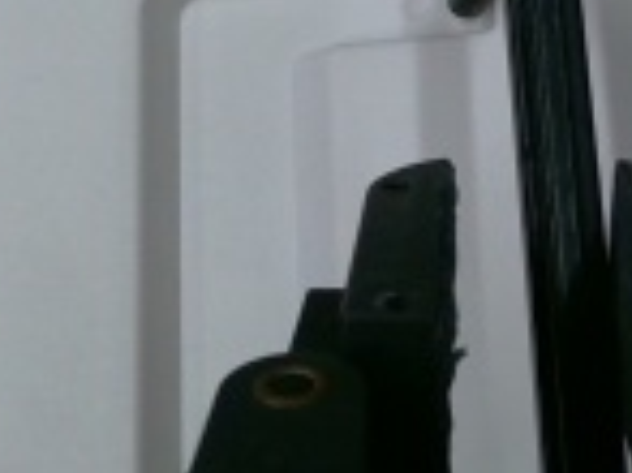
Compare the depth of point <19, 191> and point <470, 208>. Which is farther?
I think point <19, 191>.
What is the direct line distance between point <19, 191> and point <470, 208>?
The distance is about 7.5 centimeters.
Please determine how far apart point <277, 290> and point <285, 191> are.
I get 1.6 centimeters.
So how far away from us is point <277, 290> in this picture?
15.3 centimeters from the camera.
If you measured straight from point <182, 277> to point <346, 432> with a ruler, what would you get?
Around 9.5 centimeters.
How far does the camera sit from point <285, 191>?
Somewhere near 15.5 centimeters.
